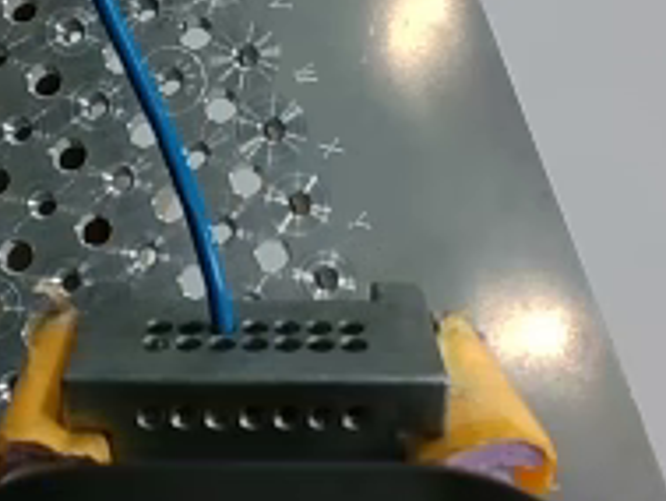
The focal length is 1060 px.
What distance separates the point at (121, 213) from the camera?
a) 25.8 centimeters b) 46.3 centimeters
a) 25.8 centimeters

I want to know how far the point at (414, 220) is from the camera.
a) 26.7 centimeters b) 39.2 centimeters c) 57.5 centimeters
a) 26.7 centimeters

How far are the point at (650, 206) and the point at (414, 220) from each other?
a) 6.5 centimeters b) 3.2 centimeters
a) 6.5 centimeters

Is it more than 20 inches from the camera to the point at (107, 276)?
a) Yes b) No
b) No

